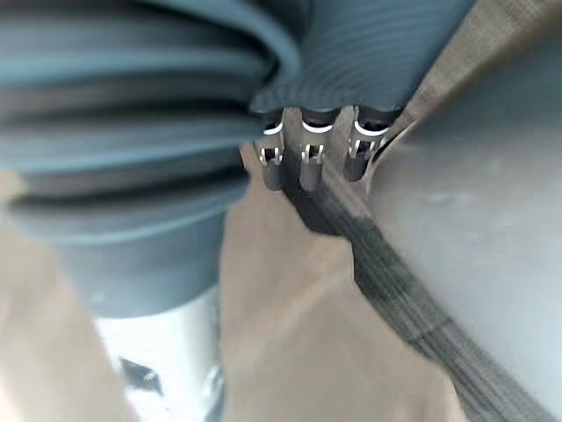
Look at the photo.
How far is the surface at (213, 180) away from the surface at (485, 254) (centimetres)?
12.8cm
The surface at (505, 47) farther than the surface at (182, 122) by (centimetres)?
6.4cm
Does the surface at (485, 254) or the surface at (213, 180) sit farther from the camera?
the surface at (485, 254)
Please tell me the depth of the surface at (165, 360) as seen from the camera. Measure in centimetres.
7.6cm
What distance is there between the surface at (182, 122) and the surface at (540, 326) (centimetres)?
15.9cm
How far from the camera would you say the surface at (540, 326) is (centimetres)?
11.1cm
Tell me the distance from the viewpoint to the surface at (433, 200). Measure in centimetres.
13.7cm
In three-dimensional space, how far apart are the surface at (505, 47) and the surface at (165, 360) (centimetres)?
18.4cm
